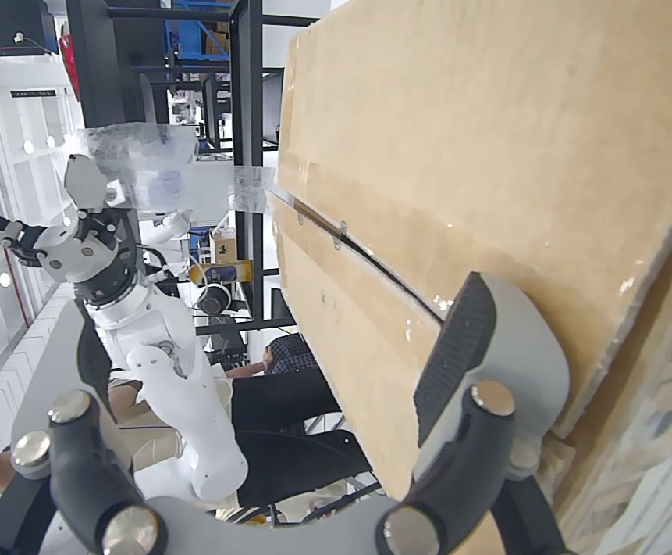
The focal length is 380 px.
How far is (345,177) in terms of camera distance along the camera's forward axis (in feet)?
0.68

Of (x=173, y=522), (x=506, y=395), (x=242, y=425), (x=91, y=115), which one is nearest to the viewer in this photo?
(x=173, y=522)

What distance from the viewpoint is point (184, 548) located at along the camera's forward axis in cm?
5.5

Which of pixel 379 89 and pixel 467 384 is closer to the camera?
pixel 467 384

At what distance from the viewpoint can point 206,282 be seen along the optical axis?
3.384 ft

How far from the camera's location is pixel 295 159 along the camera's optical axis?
0.958 feet

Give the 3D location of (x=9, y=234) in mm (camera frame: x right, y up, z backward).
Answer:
(-323, 39, -332)

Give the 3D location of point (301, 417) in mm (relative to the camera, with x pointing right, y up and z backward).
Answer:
(-100, -394, -1045)

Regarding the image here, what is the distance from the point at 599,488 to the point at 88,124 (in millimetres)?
846

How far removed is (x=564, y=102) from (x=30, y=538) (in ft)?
0.46

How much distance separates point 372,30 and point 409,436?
18.2cm

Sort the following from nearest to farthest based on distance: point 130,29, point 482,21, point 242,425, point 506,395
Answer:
point 506,395, point 482,21, point 242,425, point 130,29

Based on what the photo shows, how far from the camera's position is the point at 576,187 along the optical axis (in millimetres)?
88

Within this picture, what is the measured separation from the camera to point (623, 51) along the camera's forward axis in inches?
2.94

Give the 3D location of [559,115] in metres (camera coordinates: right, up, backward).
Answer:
(0.051, 0.037, -0.090)

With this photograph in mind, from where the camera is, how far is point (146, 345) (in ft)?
1.46

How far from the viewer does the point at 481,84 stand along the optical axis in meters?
0.11

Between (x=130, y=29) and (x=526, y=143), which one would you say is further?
(x=130, y=29)

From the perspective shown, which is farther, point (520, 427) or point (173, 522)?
point (520, 427)

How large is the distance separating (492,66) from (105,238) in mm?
382

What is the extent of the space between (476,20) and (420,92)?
32 millimetres

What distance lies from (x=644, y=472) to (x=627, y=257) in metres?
0.07

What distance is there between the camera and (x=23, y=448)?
2.65 inches
